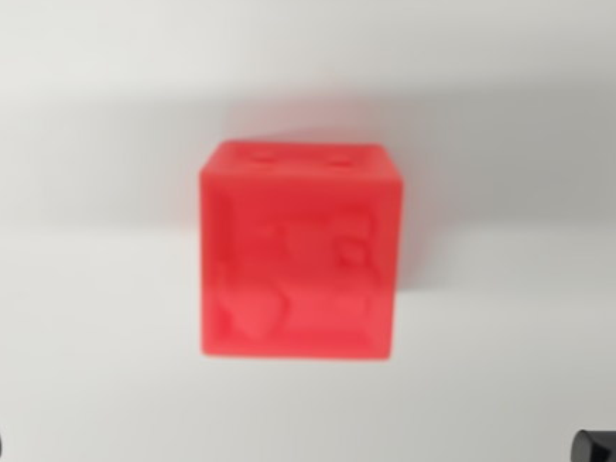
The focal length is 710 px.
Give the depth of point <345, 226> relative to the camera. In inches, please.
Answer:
Roughly 7.5 inches
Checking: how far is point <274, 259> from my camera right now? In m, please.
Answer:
Roughly 0.193 metres
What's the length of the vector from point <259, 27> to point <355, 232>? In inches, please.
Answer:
Roughly 3.1 inches
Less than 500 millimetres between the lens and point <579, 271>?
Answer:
Yes
